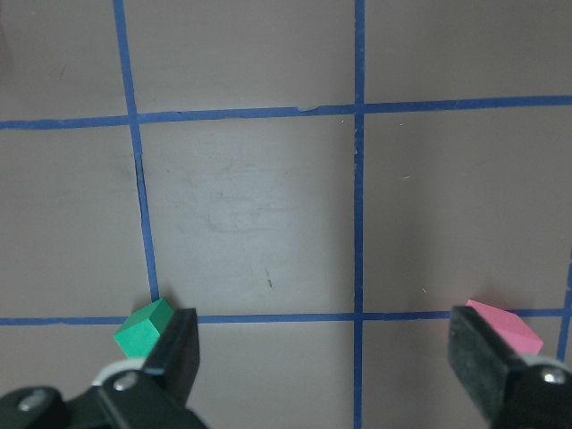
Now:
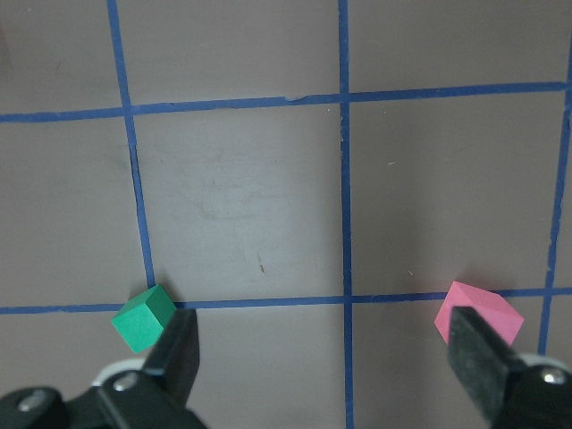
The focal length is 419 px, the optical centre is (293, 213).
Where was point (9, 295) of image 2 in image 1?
[9, 306]
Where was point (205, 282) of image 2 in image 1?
[210, 297]
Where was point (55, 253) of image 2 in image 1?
[57, 264]
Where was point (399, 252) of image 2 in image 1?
[412, 269]
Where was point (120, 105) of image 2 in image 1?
[125, 113]
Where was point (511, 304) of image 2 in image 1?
[528, 324]
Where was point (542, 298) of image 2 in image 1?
[560, 318]
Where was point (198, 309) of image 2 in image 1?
[203, 324]
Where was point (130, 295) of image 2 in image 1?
[134, 308]
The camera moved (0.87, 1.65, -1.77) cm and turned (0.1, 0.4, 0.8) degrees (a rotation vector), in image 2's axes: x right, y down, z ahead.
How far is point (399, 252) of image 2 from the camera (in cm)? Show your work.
In image 1: (412, 269)
Lens distortion: small
Corrected for the turn = (412, 269) rotated by (-0.1, -0.4, -0.8) degrees = (410, 268)
Parallax in y = 268 - 252 = 16 px
Pixels from centre = 268 - 213 = 55 px
Depth = (focal length · move down - pixels from centre · move ahead) / parallax = (419 · 1.65 - 55 · (-1.77)) / 16 = (691.35 - (-97.35)) / 16 = 788.7 / 16 = 49.3 cm
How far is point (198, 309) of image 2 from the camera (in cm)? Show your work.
In image 1: (203, 324)
Lens distortion: small
Corrected for the turn = (203, 324) rotated by (-0.1, -0.4, -0.8) degrees = (201, 326)
Parallax in y = 326 - 309 = 17 px
Pixels from centre = 326 - 213 = 113 px
Depth = (focal length · move down - pixels from centre · move ahead) / parallax = (419 · 1.65 - 113 · (-1.77)) / 17 = (691.35 - (-200.01)) / 17 = 891.36 / 17 = 52.4 cm
